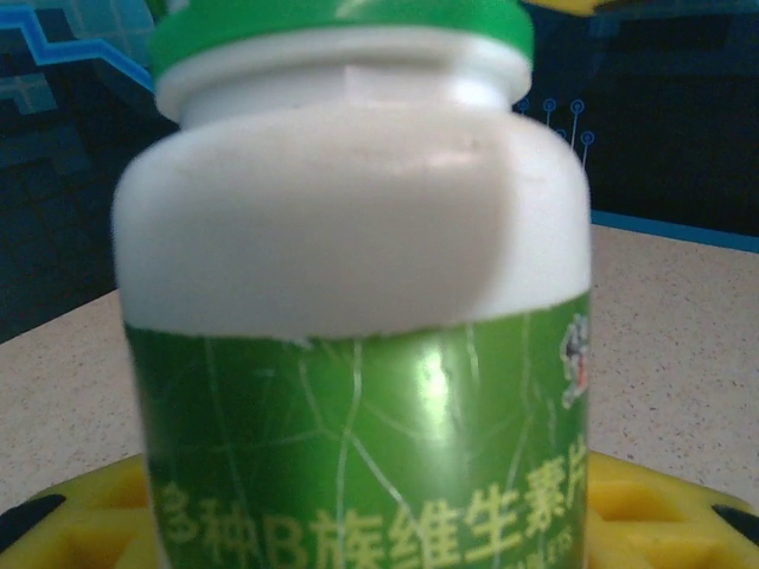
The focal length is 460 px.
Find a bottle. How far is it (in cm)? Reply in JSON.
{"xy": [354, 240], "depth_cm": 4.4}
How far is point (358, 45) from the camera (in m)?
0.04
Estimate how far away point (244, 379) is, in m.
0.04
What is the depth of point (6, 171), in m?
0.45
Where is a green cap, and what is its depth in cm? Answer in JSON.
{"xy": [198, 26], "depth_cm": 4.7}
